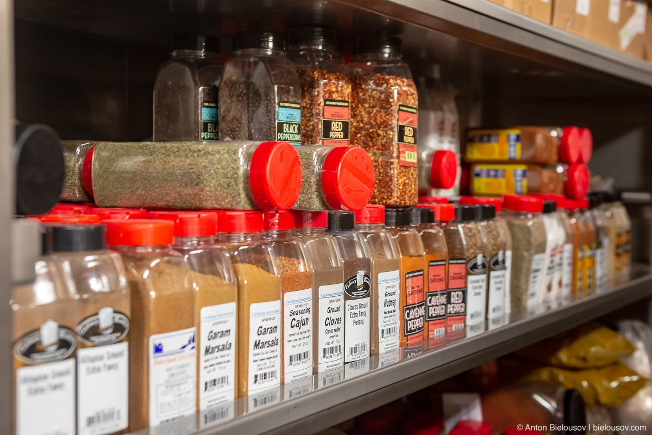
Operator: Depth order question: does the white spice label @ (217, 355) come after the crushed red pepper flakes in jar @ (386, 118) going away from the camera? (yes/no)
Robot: No
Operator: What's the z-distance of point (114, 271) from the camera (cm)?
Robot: It's 93.6 centimetres away.
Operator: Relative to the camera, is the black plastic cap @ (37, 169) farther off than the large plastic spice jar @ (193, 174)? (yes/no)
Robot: No
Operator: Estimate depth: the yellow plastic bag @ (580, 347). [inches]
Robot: Approximately 80.2 inches.
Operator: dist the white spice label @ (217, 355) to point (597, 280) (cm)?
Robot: The distance is about 117.8 centimetres.
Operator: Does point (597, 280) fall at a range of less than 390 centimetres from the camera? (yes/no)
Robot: Yes
